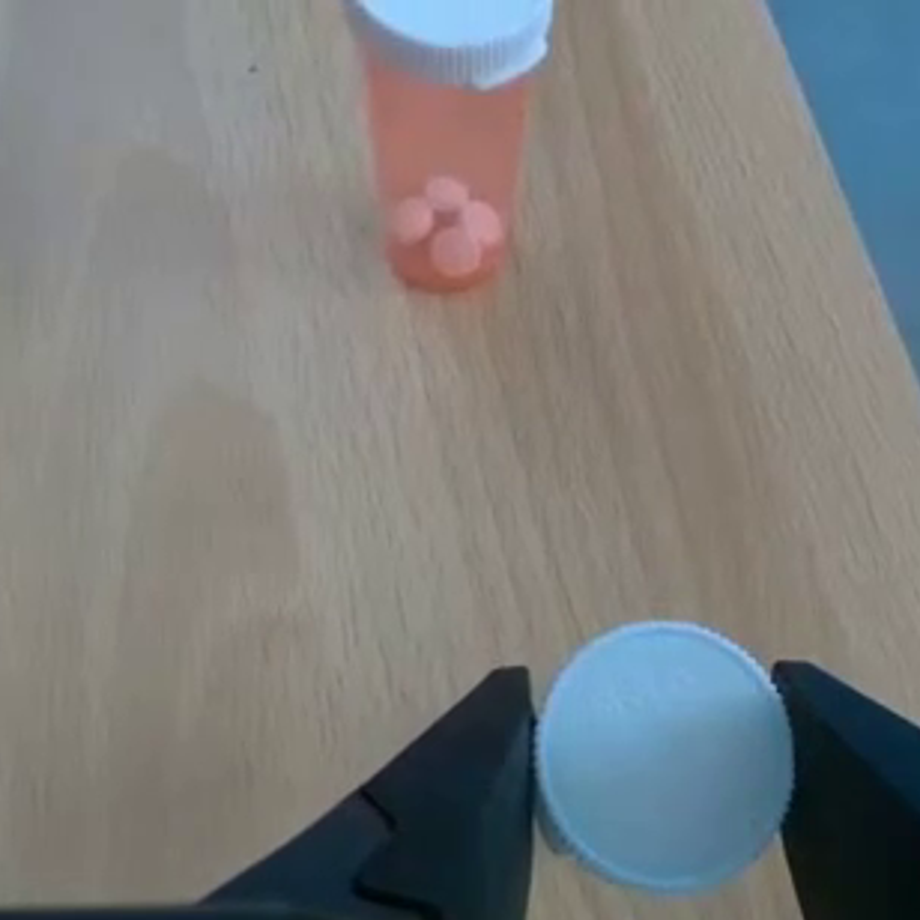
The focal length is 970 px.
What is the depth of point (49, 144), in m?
0.169
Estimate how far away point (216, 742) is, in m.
0.146
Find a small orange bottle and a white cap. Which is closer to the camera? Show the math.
Small orange bottle: pixel (455, 49), depth ≈ 11.8 cm
White cap: pixel (661, 748), depth ≈ 9.5 cm
Compare the depths: 9.5 < 11.8
Closer: white cap
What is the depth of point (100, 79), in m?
0.173
